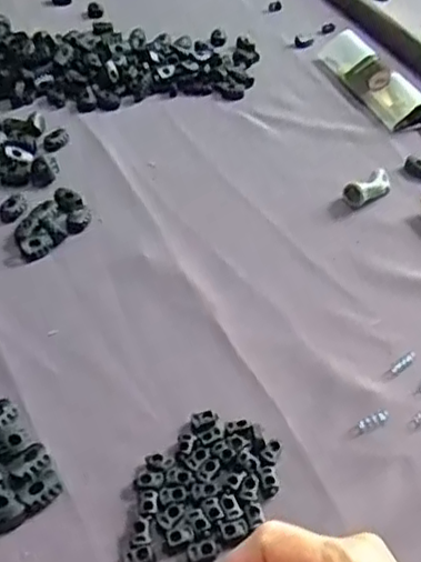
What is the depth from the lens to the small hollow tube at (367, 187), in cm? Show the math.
Edges: (344, 200), (389, 178)
Actual size parallel to the image plane: about 4.0 cm
Apparent size = sqrt((389 - 344)^2 + (200 - 178)^2) = 50 px
Focal length: about 710 px
Distance from the camera = focal length * actual size / apparent size = 710 * 4.0 / 50 = 56.8 cm
